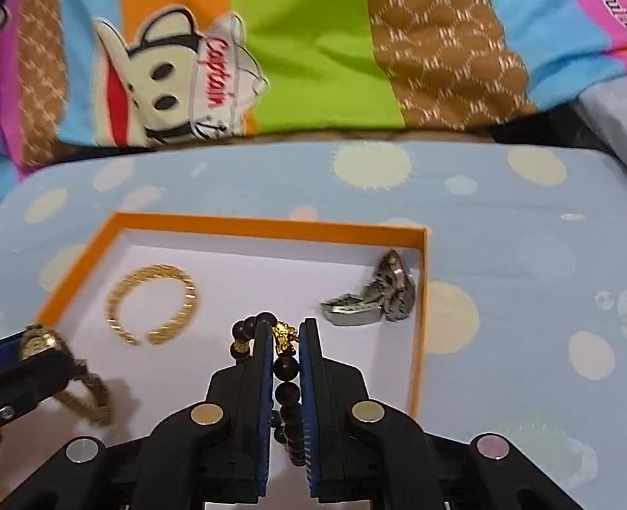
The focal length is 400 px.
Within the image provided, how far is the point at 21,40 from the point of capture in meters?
0.419

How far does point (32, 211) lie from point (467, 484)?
0.422m

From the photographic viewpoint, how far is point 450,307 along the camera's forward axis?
0.208 m

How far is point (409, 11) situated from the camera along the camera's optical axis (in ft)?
1.168

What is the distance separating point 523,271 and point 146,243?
24.8cm

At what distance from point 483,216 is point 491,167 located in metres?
0.061

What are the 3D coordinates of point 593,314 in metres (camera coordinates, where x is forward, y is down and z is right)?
(0.187, 0.035, 0.159)

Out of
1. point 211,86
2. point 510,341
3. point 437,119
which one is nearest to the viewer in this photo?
point 510,341

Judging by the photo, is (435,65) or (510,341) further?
(435,65)

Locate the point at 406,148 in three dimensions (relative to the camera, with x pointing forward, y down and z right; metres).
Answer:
(0.318, -0.086, 0.077)

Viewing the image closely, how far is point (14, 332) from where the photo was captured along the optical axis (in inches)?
8.96

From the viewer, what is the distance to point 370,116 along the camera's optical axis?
386 mm

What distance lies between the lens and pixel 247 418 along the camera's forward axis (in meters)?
0.080

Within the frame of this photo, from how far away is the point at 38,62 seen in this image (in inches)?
16.93

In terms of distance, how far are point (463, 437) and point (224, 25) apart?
0.431m

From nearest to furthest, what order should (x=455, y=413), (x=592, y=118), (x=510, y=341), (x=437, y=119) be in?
(x=455, y=413) → (x=510, y=341) → (x=592, y=118) → (x=437, y=119)

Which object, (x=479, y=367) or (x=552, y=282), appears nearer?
(x=479, y=367)

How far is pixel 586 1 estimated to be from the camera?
1.090ft

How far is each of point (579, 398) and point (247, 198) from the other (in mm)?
255

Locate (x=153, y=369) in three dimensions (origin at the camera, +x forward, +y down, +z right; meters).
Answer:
(0.202, 0.063, -0.086)

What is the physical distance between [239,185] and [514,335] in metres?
0.225

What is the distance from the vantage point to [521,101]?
324mm
